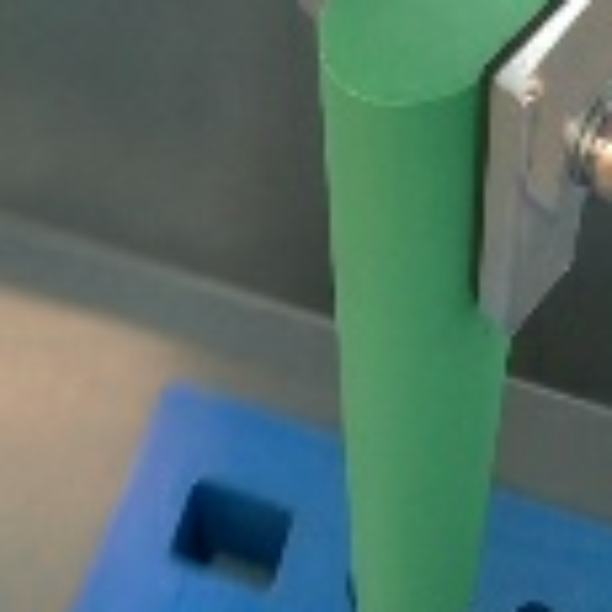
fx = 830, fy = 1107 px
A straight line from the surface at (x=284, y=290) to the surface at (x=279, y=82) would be nine centimetres long.
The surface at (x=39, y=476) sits forty centimetres from the camera.
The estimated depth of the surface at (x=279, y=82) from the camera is thirty-eight centimetres.
